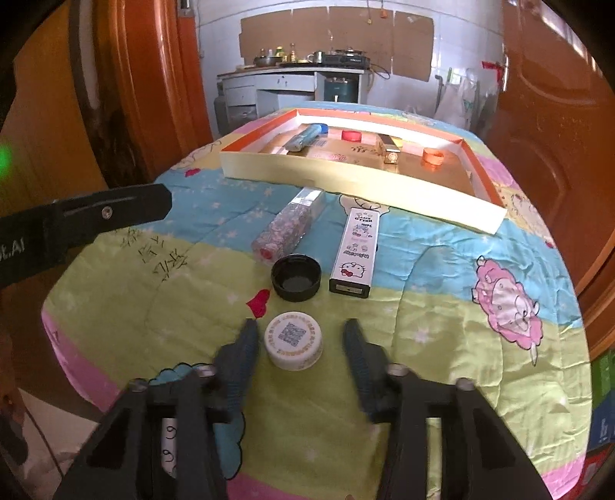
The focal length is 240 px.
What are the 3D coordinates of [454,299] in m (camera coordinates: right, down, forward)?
(0.100, 0.024, 0.133)

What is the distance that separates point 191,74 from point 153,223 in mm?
259

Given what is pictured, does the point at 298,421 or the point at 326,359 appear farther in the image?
the point at 326,359

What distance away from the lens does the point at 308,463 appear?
3.12 inches

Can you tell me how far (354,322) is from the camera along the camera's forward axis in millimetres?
113

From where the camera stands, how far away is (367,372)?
0.261ft

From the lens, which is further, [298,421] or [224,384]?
[298,421]

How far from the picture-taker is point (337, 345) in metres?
0.121

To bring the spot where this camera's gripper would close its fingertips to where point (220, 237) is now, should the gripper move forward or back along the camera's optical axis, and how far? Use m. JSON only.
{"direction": "forward", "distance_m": 0.052}

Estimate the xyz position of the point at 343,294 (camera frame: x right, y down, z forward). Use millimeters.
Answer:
(24, 19, 143)

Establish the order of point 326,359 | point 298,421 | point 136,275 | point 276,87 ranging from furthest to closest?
point 276,87 → point 136,275 → point 326,359 → point 298,421

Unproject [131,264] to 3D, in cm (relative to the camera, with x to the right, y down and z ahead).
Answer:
(-14.7, 0.1, 16.4)

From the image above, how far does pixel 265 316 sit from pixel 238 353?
0.046 metres

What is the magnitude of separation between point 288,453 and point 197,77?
452 mm

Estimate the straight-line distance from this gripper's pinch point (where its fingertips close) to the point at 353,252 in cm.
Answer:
5.8

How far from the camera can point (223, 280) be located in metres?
0.153

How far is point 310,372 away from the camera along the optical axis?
11.2 centimetres

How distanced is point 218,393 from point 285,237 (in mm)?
107

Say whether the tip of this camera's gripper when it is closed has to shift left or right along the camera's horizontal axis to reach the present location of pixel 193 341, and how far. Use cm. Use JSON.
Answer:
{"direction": "left", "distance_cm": 6.6}

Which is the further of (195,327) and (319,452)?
(195,327)

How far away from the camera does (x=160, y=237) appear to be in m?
0.183

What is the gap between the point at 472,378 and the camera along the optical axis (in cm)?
9.7

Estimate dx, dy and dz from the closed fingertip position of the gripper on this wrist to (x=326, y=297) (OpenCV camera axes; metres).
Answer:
(0.013, -0.016, 0.013)

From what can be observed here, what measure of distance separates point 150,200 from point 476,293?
0.681ft

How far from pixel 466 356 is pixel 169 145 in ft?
1.351

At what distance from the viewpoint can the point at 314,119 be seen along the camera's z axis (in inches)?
14.56

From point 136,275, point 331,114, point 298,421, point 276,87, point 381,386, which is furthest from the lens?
point 276,87
